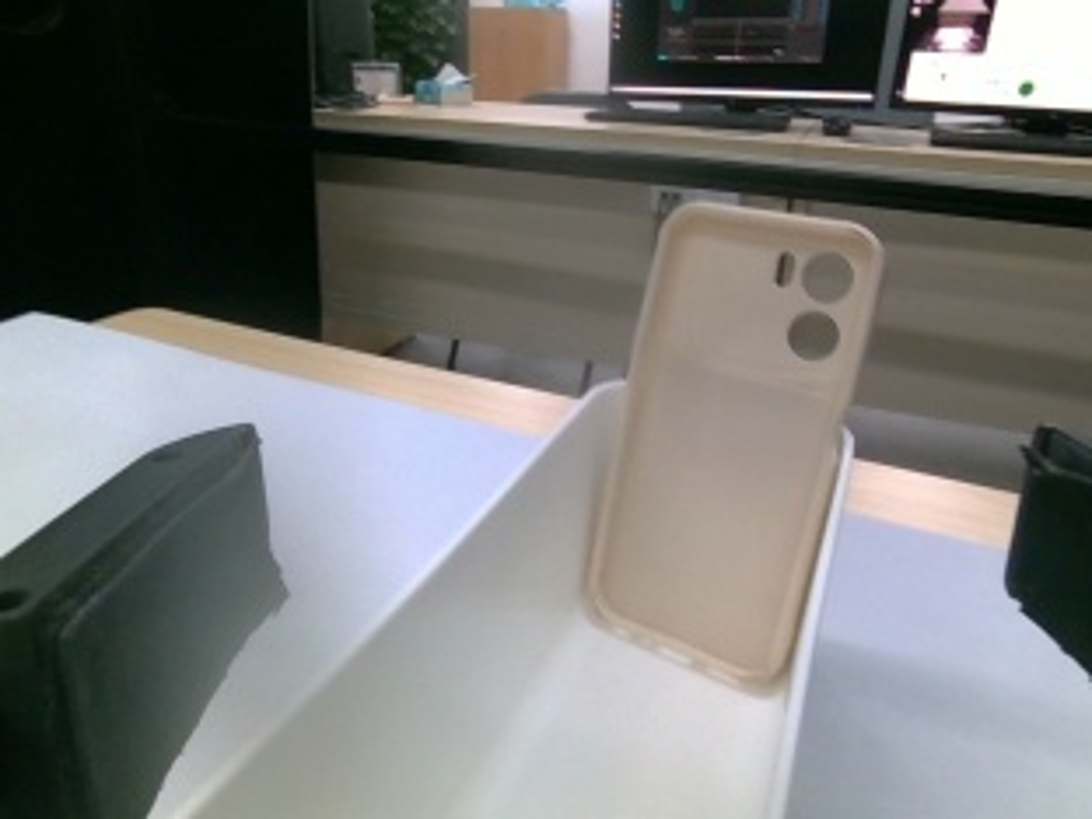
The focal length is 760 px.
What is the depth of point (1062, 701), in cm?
28.3
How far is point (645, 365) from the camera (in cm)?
29.6
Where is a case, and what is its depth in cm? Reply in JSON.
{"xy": [764, 285], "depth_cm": 27.4}
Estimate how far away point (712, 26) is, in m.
1.642
